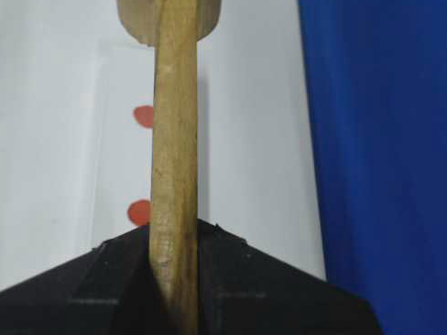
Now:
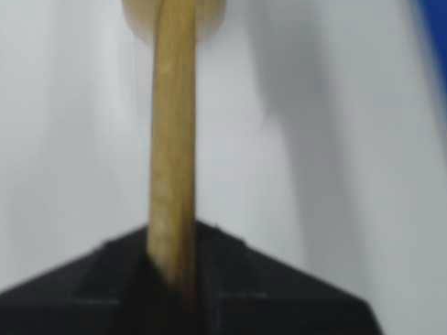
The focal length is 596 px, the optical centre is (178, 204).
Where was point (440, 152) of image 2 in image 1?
out of view
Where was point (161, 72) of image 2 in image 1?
moved
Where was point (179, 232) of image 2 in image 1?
moved
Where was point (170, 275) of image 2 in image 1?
moved
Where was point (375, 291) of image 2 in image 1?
out of view
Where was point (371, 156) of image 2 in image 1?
out of view
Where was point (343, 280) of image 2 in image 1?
out of view
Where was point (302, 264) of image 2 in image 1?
out of view
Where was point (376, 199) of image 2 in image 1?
out of view
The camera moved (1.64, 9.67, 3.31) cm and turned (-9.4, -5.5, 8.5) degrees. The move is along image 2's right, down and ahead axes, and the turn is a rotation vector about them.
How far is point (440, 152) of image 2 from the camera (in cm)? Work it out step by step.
In image 1: out of view, so can't triangulate
Depth by eye ≈ 28.2 cm
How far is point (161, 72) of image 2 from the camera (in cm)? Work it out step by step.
In image 1: it moved, so can't triangulate
Depth by eye ≈ 13.4 cm
